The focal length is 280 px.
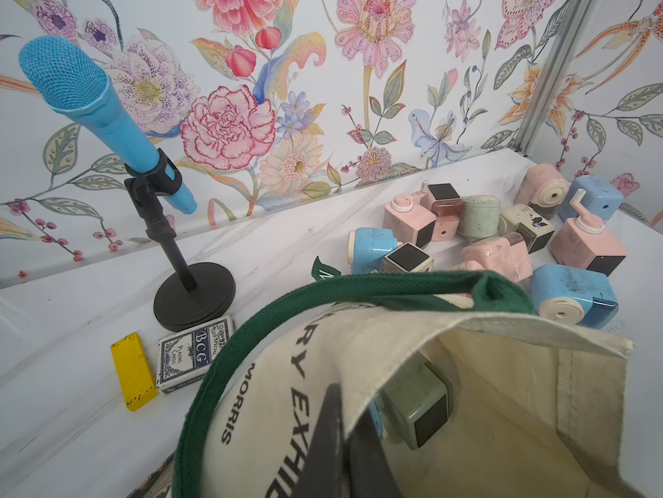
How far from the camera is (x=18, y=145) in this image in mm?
402

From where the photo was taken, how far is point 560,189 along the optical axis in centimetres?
46.4

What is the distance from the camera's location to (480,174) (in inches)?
25.03

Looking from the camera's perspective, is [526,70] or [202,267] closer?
[202,267]

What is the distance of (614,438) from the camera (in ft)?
0.41

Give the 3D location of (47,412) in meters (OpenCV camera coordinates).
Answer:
(-0.320, 0.173, 0.338)

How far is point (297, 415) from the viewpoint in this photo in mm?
105

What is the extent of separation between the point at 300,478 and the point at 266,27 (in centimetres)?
50.2

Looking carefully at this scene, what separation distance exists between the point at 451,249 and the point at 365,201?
19.6cm

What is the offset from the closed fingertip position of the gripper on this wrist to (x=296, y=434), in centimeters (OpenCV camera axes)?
(-1.8, 1.4, 0.6)

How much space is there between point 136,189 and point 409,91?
1.637 feet

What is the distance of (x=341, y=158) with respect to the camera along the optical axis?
0.58m

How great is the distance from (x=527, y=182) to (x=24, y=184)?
32.38 inches

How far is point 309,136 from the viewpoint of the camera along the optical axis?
20.92 inches

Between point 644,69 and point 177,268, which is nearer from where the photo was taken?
point 177,268

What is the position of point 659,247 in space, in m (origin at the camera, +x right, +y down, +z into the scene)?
(0.580, -0.002, 0.458)

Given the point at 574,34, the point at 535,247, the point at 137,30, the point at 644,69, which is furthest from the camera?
the point at 574,34

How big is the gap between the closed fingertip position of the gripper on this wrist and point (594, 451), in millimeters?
144

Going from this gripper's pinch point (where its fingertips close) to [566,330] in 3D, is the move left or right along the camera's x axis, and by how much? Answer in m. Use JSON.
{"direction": "right", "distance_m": 0.089}

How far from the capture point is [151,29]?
371mm

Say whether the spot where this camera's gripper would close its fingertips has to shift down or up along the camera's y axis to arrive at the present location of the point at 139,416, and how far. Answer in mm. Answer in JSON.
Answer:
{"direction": "down", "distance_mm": 127}

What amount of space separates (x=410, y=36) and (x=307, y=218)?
360mm

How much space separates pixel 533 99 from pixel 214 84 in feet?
2.46

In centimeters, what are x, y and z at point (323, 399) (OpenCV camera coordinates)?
(-0.2, 4.5, 9.0)

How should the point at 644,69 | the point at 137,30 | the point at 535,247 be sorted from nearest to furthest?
1. the point at 137,30
2. the point at 535,247
3. the point at 644,69

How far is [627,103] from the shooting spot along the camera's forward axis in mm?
532

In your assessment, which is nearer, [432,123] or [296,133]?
[296,133]
